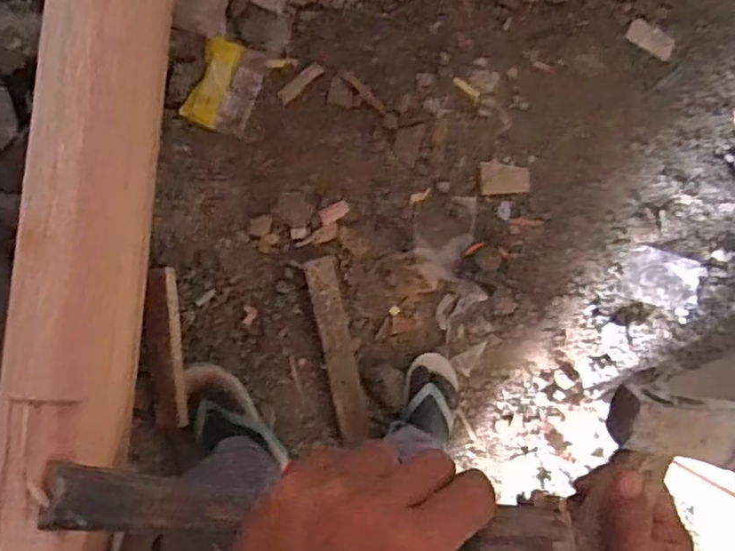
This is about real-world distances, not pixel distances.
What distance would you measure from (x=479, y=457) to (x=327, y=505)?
936 mm

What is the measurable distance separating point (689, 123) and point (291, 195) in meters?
0.747

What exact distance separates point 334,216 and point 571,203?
0.437m

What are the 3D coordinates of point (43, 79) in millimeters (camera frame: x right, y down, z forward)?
(-154, -94, 318)

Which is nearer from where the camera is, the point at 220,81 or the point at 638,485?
the point at 638,485

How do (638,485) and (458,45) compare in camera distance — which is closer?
(638,485)

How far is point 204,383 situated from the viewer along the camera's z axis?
1.048 m

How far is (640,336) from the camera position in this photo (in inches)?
44.22

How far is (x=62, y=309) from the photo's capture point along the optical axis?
315 mm

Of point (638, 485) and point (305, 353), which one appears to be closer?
point (638, 485)

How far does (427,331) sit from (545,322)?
0.217 m

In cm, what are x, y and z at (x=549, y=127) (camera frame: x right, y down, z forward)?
(33.7, -27.4, 116.1)

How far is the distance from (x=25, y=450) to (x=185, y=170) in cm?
83.5

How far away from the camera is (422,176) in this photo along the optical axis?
1155 mm

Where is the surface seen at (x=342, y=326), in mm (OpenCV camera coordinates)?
(-41, 87, 1096)

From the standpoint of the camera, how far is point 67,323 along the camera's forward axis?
1.044 ft

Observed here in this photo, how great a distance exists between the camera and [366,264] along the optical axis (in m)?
1.151

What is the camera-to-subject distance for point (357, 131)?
114.5cm

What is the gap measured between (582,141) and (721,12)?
1.192ft

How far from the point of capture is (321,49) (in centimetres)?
113.3

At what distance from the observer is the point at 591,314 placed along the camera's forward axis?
1.142m
